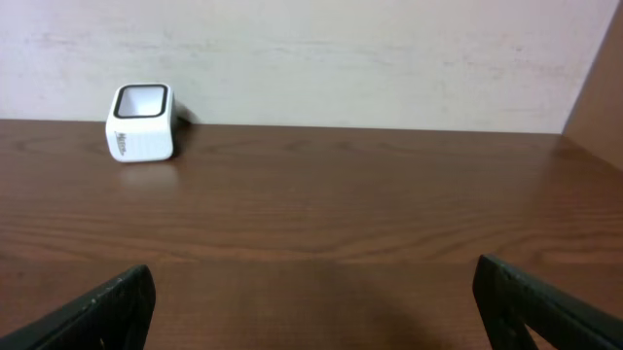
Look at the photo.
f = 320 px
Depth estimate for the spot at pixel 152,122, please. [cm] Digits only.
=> 45.3
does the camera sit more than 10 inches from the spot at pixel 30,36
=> Yep.
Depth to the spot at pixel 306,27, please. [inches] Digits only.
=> 20.7
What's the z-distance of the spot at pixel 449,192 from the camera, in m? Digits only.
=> 0.435
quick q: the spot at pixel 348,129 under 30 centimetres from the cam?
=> Nope.
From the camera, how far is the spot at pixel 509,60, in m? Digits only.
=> 0.555
